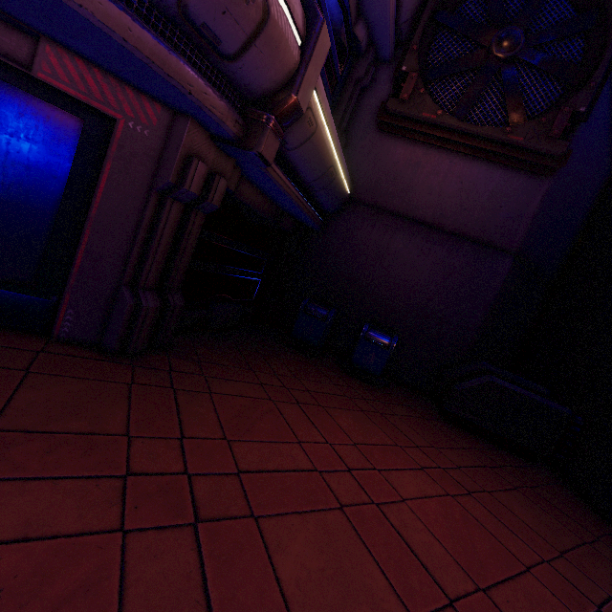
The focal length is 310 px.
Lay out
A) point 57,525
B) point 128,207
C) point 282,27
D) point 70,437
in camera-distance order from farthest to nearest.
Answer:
point 128,207 > point 282,27 > point 70,437 > point 57,525

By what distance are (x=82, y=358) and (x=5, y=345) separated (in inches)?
26.2

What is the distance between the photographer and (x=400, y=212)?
8109mm

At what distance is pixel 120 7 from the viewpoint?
91.5 inches

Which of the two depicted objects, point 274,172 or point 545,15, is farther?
point 545,15

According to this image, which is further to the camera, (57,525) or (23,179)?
(23,179)

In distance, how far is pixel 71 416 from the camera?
256 centimetres

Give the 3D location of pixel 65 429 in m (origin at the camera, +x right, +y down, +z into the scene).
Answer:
(-1.89, 0.97, 2.41)

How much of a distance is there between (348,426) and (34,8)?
209 inches

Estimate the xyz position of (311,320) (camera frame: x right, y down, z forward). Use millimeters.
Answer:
(131, 369, 7617)

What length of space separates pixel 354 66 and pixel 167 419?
9007 mm

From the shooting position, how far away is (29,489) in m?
1.88

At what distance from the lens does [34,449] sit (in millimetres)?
2141

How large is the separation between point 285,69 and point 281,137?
28.6 inches

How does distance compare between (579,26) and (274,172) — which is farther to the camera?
(579,26)

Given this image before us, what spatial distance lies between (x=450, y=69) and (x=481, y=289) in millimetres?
5214

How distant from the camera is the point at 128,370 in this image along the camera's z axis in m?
3.57

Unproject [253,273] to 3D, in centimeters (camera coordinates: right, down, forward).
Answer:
(-129, -82, 756)

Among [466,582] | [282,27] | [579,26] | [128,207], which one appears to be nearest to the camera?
[466,582]

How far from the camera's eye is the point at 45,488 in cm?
192

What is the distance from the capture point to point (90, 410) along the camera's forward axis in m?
2.71

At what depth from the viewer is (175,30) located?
8.93 ft

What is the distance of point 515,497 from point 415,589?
3.06 metres
